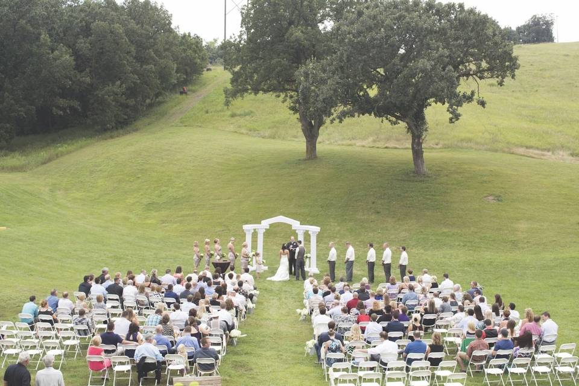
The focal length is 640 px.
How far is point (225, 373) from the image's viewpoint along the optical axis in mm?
14719

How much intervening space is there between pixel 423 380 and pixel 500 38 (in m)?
29.2

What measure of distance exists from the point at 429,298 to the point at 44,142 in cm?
5717

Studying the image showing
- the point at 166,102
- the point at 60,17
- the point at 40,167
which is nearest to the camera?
the point at 40,167

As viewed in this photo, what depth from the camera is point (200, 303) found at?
16797mm

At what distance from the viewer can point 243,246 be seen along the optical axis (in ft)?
90.7

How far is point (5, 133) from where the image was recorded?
62875 mm

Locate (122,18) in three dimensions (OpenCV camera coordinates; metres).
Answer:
(-18.16, -18.94, 69.38)

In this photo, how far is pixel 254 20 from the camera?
47156 millimetres

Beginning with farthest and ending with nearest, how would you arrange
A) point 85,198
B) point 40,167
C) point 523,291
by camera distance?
point 40,167, point 85,198, point 523,291

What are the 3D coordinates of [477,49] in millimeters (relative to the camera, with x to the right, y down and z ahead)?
(11127, -8519, 37875)

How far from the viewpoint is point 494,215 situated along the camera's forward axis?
119 feet

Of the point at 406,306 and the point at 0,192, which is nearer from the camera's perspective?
the point at 406,306

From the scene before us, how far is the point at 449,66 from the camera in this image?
3544 centimetres

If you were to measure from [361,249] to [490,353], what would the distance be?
1928cm

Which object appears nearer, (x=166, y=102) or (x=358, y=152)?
(x=358, y=152)

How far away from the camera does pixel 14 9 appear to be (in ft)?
203

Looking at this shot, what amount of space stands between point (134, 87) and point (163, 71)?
464 cm

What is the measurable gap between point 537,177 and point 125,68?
1702 inches

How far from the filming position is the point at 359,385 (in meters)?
14.1

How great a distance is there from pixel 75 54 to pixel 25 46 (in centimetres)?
688

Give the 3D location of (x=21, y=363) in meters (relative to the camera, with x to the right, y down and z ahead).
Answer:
(-4.71, 3.00, 11.23)

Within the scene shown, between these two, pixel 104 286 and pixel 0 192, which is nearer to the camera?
pixel 104 286
